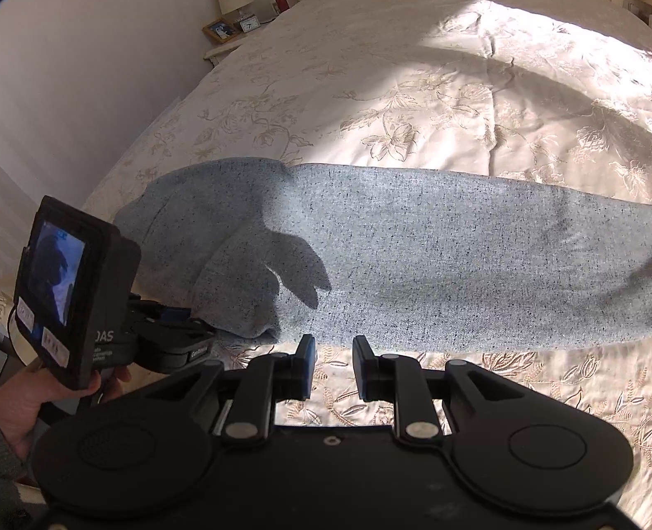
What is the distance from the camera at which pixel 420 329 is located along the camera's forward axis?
242 mm

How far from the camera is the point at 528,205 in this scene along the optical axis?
269mm

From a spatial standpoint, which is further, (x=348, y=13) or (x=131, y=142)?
(x=131, y=142)

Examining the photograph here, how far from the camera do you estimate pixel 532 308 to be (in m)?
0.218

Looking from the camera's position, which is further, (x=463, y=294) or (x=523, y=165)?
(x=523, y=165)

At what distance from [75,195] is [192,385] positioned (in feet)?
5.268

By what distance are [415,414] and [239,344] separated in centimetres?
23.9

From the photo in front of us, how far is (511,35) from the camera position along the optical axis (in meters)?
0.500

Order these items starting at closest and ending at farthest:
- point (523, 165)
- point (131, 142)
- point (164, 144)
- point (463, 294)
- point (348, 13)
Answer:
point (463, 294)
point (523, 165)
point (164, 144)
point (348, 13)
point (131, 142)

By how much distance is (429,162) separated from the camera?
0.338 meters

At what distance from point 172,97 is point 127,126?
1.163ft

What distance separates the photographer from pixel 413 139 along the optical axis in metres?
0.363

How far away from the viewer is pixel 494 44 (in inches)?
18.88

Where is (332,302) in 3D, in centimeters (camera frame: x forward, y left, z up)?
(28.1, -0.6, -3.4)

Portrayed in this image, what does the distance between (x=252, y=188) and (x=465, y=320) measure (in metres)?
0.304

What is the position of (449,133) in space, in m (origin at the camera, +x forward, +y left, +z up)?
(0.353, -0.160, 0.172)

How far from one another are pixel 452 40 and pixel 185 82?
162.1cm

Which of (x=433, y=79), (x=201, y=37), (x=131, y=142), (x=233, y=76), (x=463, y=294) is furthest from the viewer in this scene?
(x=201, y=37)

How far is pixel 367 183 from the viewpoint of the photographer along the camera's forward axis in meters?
0.344

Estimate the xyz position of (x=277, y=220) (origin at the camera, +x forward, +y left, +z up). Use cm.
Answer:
(35.6, 5.7, 5.2)

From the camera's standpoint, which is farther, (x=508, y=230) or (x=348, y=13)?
(x=348, y=13)

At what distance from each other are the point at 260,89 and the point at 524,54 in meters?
0.591

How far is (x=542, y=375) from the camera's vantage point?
188mm
